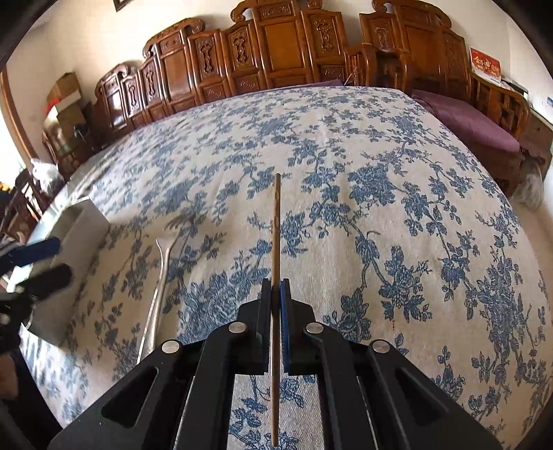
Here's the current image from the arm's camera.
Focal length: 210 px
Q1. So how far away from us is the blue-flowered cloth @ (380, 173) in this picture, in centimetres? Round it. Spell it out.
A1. Twenty centimetres.

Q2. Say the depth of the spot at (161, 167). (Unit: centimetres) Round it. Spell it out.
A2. Thirty-two centimetres.

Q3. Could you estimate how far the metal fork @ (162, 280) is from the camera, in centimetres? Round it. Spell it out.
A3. Seventeen centimetres.

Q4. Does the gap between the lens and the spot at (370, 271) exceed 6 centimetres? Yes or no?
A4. Yes.

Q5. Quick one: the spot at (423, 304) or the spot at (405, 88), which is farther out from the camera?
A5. The spot at (405, 88).

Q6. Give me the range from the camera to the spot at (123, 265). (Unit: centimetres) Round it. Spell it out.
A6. Nineteen centimetres.

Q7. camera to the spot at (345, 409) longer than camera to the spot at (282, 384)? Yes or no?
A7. No.

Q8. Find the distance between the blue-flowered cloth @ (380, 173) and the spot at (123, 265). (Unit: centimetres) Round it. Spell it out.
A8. Thirty centimetres.

